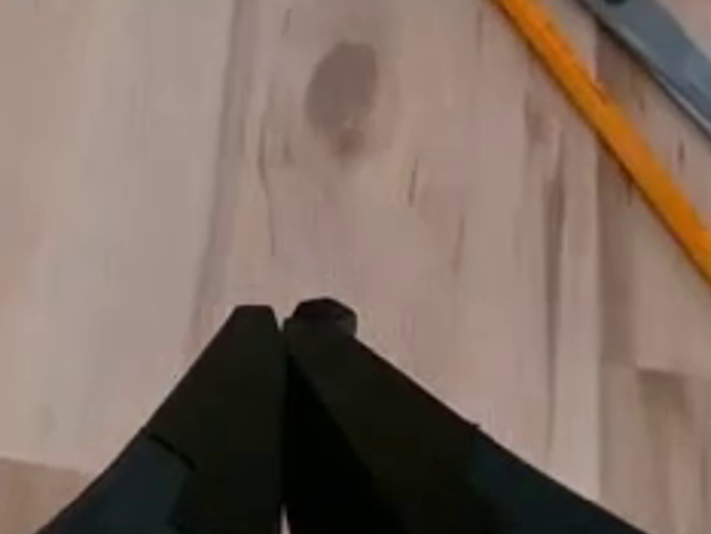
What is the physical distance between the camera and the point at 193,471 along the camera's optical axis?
0.07 meters

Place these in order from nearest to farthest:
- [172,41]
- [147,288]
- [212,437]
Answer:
[212,437], [147,288], [172,41]

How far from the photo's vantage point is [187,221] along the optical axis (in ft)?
0.76

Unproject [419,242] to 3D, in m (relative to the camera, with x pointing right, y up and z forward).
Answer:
(0.014, 0.006, 0.239)

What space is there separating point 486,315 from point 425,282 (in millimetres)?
16

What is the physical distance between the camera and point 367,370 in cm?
8.9

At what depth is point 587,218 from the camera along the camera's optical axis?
249mm

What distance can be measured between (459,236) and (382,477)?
174 millimetres

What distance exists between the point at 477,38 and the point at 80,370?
0.13 m

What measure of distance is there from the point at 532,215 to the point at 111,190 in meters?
0.10

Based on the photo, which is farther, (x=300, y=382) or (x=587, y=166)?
(x=587, y=166)

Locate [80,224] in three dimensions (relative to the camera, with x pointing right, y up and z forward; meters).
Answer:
(-0.064, 0.010, 0.225)

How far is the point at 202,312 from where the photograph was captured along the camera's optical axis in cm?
22.4

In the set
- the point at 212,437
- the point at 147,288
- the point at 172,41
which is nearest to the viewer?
the point at 212,437

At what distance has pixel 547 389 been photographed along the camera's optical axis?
9.19 inches

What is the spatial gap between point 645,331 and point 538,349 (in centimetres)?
2.6

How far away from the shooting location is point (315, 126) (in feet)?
0.80

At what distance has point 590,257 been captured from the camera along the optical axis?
0.25 m

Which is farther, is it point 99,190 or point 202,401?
point 99,190

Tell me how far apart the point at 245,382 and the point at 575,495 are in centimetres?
2.8

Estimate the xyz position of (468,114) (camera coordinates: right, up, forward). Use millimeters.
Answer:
(27, 38, 252)

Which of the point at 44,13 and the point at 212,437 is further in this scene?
the point at 44,13

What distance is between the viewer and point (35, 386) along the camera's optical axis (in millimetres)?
212
